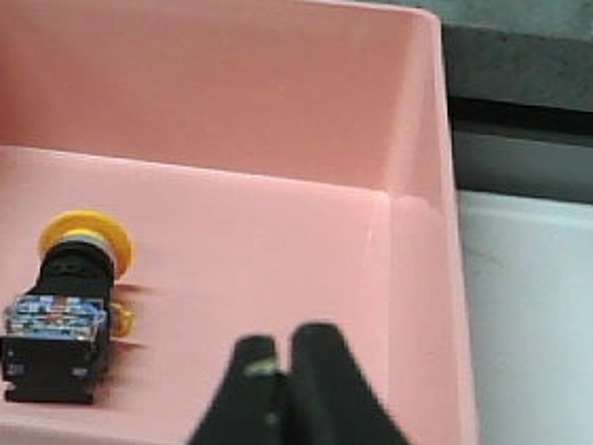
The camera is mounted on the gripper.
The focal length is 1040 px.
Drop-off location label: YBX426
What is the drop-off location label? YBX426
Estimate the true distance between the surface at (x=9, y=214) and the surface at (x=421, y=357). Around 9.6 in.
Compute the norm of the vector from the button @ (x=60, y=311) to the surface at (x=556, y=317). Around 8.6 in.
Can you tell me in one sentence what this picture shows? A robot's gripper is over a pink bin that holds a black push-button switch with a yellow top.
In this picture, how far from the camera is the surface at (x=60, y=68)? Around 20.7 in.
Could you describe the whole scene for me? A pink plastic bin fills most of the view, with a black switch topped by a round yellow button lying on its left side. Dark gripper fingers reach in from the bottom edge. To the right of the bin there is a pale surface, with a grey ledge behind it.
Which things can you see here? Pink bin, yellow-topped black switch, dark gripper fingers
